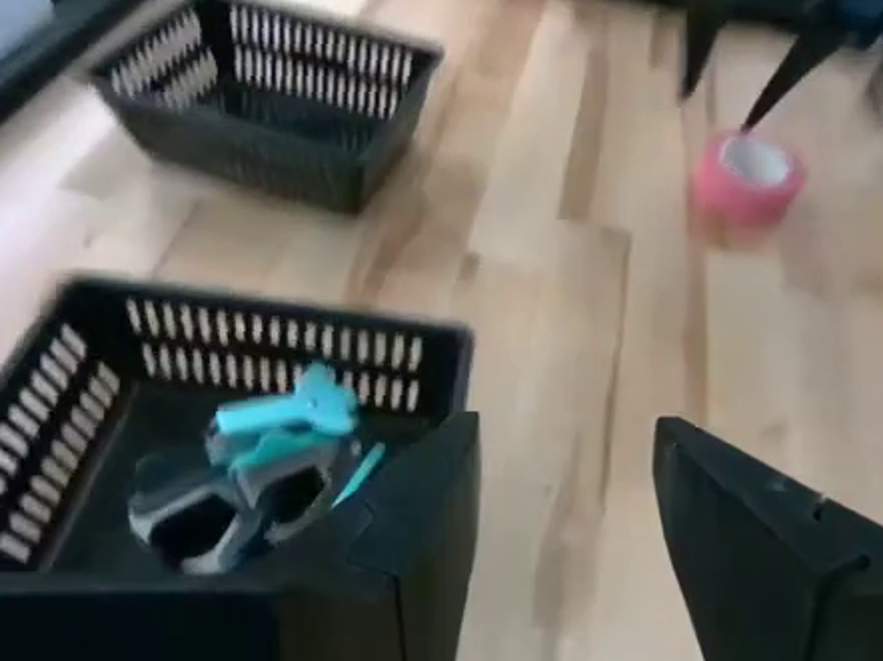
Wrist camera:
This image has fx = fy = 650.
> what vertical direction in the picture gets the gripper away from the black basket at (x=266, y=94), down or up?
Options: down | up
down
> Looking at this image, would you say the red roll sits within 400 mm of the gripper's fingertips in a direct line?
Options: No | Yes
Yes
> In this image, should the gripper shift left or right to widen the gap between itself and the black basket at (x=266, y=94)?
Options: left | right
right
